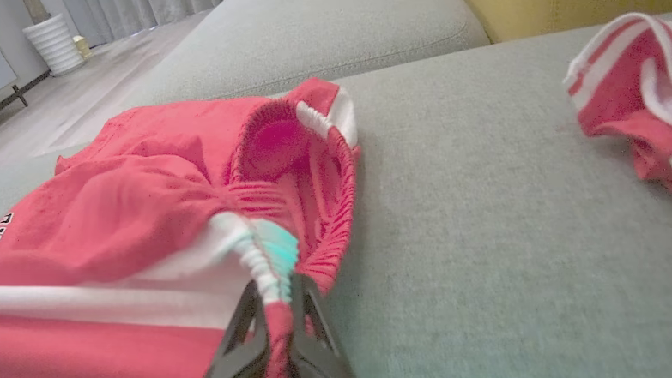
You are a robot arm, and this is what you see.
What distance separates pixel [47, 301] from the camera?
12.5 centimeters.
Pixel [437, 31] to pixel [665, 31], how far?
41.2 centimeters.
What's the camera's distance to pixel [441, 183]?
22.1 centimeters.
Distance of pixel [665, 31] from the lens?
19.2 centimeters.
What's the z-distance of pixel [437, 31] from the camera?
58.2 centimeters.
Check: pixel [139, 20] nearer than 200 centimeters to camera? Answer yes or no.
No.
